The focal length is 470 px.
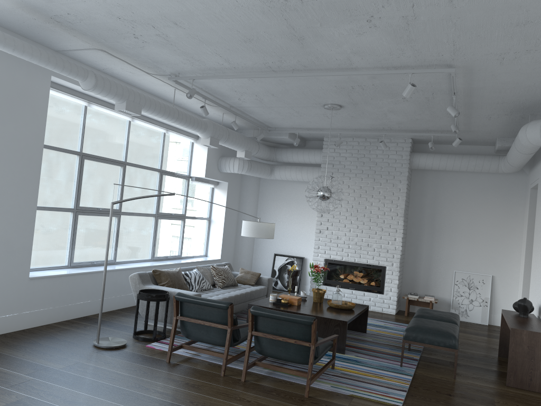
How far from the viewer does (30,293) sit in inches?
212

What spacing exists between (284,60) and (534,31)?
7.67 feet

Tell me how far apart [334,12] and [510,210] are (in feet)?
20.4

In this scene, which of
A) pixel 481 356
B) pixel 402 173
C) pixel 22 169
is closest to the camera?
pixel 22 169

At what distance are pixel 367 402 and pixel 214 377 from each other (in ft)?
4.63

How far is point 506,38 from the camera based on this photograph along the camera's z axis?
3929 mm

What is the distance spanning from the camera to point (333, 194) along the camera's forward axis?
6.52 metres

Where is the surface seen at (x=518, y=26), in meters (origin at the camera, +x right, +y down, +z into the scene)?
(1.95, -1.39, 3.67)

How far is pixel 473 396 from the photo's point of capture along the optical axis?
15.0 feet

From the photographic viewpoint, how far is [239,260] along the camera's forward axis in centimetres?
1010

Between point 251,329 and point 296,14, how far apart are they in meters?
2.83

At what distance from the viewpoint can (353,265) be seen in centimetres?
882

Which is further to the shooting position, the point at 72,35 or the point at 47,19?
the point at 72,35

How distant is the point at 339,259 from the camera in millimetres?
8926

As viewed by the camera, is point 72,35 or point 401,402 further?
point 72,35

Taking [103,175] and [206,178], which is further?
[103,175]

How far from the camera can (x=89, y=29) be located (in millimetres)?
4660

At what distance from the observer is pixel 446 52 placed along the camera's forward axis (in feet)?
14.2

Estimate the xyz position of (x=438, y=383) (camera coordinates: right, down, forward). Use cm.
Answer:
(174, 187, 485)

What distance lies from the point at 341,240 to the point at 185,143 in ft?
113

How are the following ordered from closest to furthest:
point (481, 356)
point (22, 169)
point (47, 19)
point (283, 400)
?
point (283, 400), point (47, 19), point (22, 169), point (481, 356)

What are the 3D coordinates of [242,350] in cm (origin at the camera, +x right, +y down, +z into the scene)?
(-32, 167, 530)

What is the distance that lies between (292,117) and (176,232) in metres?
33.0
